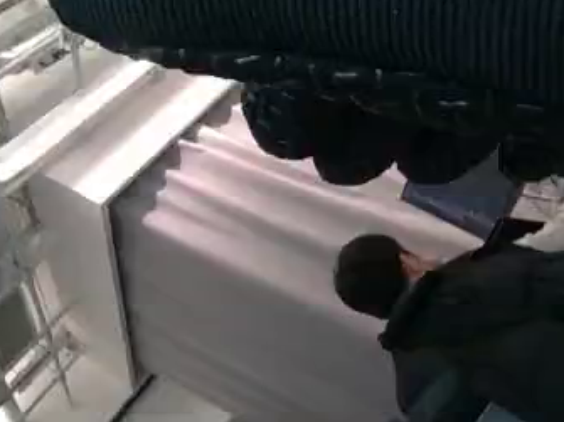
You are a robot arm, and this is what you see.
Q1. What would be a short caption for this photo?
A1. Person beside a large pale surface

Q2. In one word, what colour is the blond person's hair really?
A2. Black

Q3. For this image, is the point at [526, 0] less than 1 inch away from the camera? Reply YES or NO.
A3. NO

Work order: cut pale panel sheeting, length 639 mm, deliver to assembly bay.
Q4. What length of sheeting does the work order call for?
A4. 639 mm

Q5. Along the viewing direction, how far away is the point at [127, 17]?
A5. 3.3 inches

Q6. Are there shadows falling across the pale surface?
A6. Yes, there are.

